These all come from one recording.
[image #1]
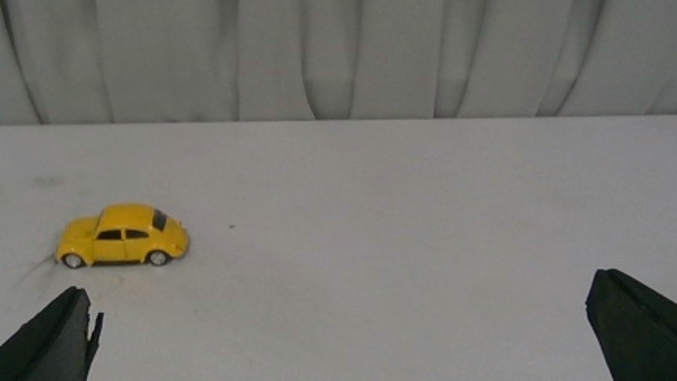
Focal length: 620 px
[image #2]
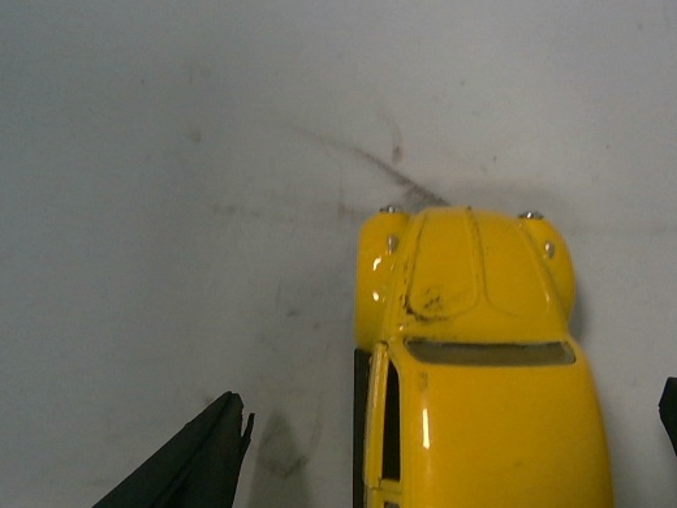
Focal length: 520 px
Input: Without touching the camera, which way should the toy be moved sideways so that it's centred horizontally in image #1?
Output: Right.
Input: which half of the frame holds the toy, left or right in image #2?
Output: Right.
